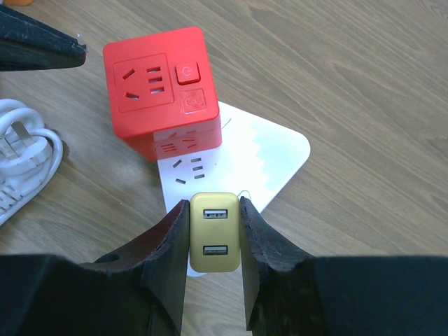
**3 centimetres wide hole, the red cube adapter at pixel [161, 87] pass or not**
No.

**Which is more close to camera, the white triangular power strip at pixel [262, 153] or the red cube adapter at pixel [161, 87]? Answer in a sentence.**
Looking at the white triangular power strip at pixel [262, 153] and the red cube adapter at pixel [161, 87], the camera sits closer to the red cube adapter.

**How far is the yellow USB charger plug at pixel [213, 210] to the white triangular power strip at pixel [262, 153]? A rough figure will do. Answer in a sentence.**
The Euclidean distance from the yellow USB charger plug at pixel [213, 210] to the white triangular power strip at pixel [262, 153] measures 8 centimetres.

